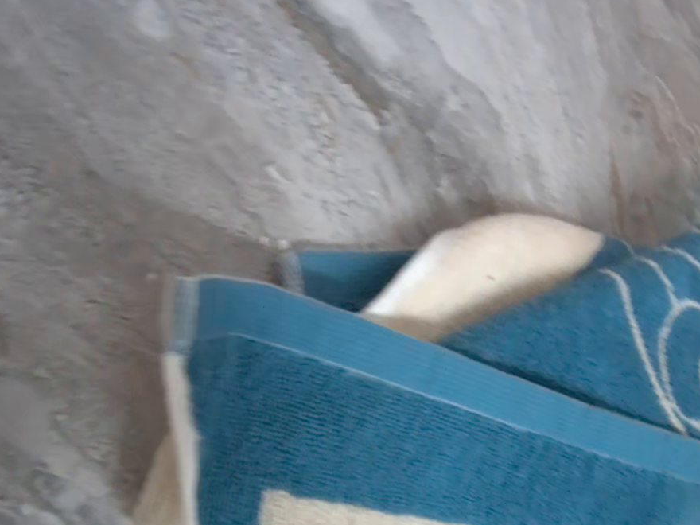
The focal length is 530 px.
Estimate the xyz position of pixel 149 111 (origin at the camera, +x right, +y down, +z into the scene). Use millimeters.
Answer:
(-57, -38, 151)

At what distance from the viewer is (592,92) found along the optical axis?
0.314 metres

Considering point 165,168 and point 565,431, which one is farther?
point 565,431

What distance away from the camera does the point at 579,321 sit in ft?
0.714

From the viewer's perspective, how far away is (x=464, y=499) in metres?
0.185

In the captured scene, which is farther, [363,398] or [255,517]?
[363,398]

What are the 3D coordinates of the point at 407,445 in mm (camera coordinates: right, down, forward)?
(18, 56, 170)

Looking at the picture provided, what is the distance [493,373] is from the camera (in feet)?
0.614

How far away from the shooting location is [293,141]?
182 millimetres

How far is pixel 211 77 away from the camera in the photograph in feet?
0.542

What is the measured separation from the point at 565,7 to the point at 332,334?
23.2 centimetres

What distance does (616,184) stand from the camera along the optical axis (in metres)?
0.323

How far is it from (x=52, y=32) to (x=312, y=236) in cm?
9.0

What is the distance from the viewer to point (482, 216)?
0.244 meters

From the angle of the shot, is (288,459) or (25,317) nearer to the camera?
(25,317)

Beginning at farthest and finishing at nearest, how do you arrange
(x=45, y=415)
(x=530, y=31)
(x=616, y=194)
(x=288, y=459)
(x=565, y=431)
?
(x=616, y=194)
(x=530, y=31)
(x=565, y=431)
(x=288, y=459)
(x=45, y=415)

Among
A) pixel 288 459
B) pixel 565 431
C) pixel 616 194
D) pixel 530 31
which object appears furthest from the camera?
pixel 616 194

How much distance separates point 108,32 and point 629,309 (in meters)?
0.212

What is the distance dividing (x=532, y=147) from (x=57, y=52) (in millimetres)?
209

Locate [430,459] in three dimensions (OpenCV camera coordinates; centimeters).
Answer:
(2.6, 6.2, 17.5)

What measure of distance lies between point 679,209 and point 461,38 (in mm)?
215

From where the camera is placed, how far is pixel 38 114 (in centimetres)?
13.2

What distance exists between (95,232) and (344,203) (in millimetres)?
87
